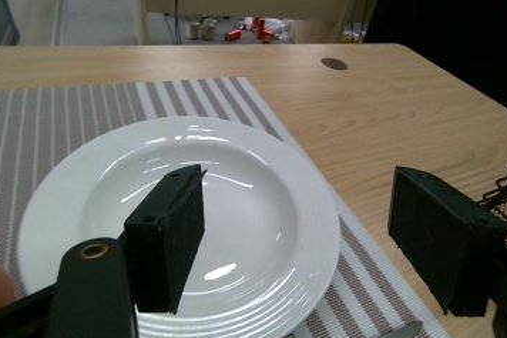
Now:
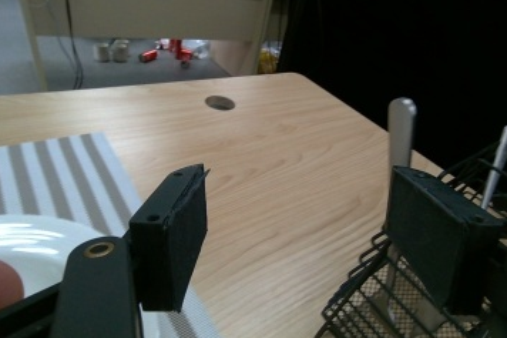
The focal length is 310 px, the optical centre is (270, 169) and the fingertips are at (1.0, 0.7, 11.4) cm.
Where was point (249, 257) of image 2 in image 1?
[380, 181]
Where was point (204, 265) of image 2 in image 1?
[343, 182]
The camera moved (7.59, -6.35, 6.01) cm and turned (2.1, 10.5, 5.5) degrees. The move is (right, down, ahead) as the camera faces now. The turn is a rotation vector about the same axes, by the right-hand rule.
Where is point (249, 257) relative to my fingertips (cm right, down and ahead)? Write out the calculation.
Match in image 1: (380, 181)
Lens distortion: small
Without the rotation = (380, 181) rotated by (-2.1, -10.5, -5.5) degrees = (321, 184)
Shift in y = 184 - 257 = -73 px
Pixels from centre = 184 - 169 = 15 px
Depth = (focal length * move down - pixels from centre * move ahead) / shift = (310 * (-6.35) - 15 * 6.01) / (-73) = (-1968.5 - 90.15) / (-73) = -2058.65 / (-73) = 28.2 cm
Right of the camera = (x - centre x) * depth / focal length = (249 - 270) * 28.2 / 310 = -1.9 cm
Down from the camera = (y - centre y) * depth / focal length = (257 - 169) * 28.2 / 310 = 8.0 cm
Offset = (right, down, depth) - fingertips = (-1.9, 8.0, 28.2) - (1.0, 0.7, 11.4) = (-2.9, 7.3, 16.8) cm
Is that point where the fingertips would close? no
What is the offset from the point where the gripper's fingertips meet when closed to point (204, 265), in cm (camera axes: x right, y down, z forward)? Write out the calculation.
Match in image 1: (343, 182)
Lens distortion: small
Without the rotation = (343, 182) rotated by (-2.1, -10.5, -5.5) degrees = (286, 189)
Shift in x = 286 - 204 = 82 px
Pixels from centre = 286 - 270 = 16 px
Depth = (focal length * move right - pixels from centre * move ahead) / shift = (310 * 7.59 - 16 * 6.01) / 82 = (2352.9 - 96.16) / 82 = 2256.74 / 82 = 27.5 cm
Right of the camera = (x - centre x) * depth / focal length = (204 - 270) * 27.5 / 310 = -5.9 cm
Down from the camera = (y - centre y) * depth / focal length = (265 - 169) * 27.5 / 310 = 8.5 cm
Offset = (right, down, depth) - fingertips = (-5.9, 8.5, 27.5) - (1.0, 0.7, 11.4) = (-6.9, 7.8, 16.1) cm
Is that point where the fingertips would close? no
